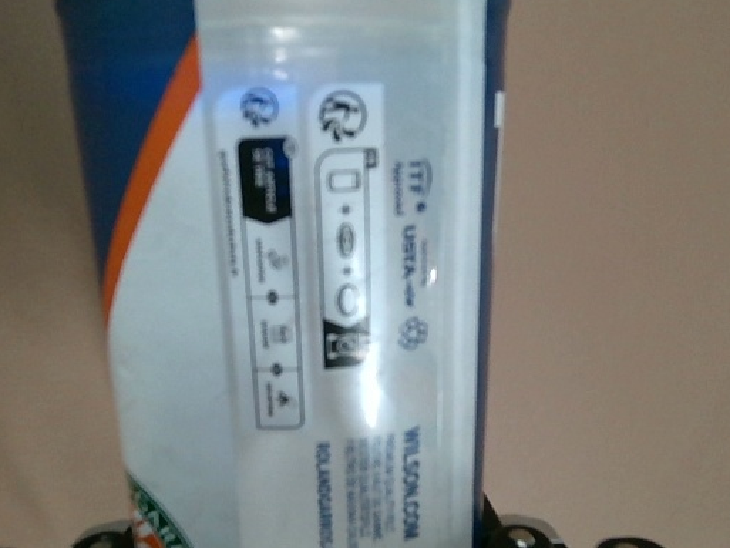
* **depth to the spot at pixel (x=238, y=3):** 7.0cm
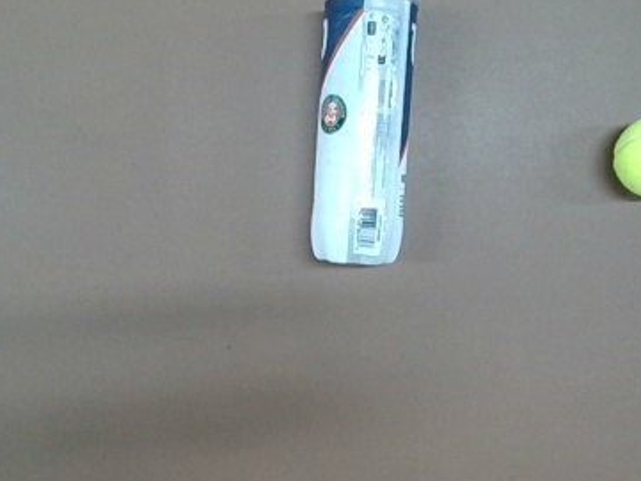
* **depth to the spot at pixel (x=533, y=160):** 60.0cm
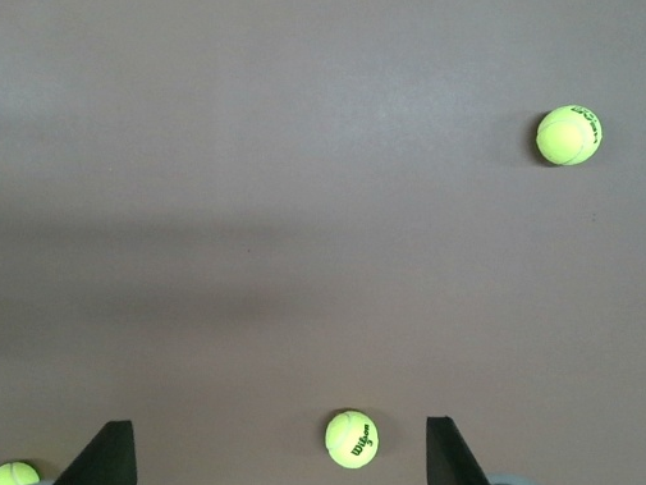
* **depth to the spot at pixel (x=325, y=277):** 63.6cm
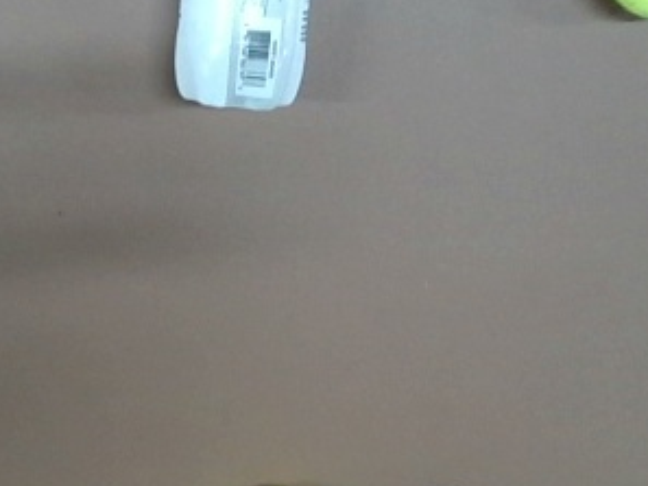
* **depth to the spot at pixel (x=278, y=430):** 61.4cm
